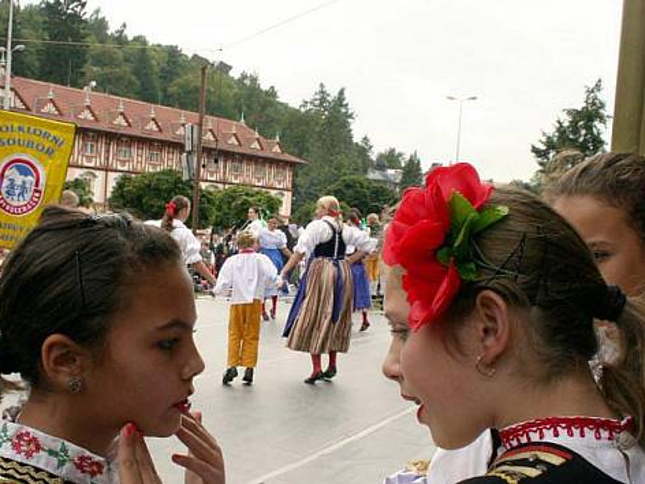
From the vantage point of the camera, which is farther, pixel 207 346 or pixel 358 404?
pixel 207 346

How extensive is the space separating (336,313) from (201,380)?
1.61 metres

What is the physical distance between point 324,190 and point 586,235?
74.6 meters

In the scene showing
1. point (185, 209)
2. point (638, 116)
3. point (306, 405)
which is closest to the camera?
point (638, 116)

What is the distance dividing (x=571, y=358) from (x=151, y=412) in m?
0.89

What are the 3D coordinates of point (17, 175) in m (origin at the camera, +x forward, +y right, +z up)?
(5.82, -2.28, 0.49)

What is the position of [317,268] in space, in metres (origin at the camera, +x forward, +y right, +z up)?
(8.70, -0.05, -0.29)

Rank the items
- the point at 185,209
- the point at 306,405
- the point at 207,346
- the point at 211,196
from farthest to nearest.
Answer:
1. the point at 211,196
2. the point at 207,346
3. the point at 185,209
4. the point at 306,405

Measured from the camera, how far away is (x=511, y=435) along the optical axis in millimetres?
1125

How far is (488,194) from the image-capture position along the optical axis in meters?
1.25

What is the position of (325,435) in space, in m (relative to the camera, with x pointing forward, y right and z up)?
(6.13, 0.03, -1.51)

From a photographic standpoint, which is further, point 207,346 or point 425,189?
point 207,346

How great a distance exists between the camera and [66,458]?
5.21 feet

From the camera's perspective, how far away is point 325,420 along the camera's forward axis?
662 cm

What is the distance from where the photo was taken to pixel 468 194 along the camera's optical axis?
126cm

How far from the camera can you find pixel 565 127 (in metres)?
36.3

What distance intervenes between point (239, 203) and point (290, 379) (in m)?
35.4

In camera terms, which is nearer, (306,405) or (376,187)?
(306,405)

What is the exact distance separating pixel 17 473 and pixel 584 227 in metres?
1.44

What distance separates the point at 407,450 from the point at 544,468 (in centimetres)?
490

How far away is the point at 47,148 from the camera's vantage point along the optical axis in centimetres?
579

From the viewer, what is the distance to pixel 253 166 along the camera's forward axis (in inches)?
2770

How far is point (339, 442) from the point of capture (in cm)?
596
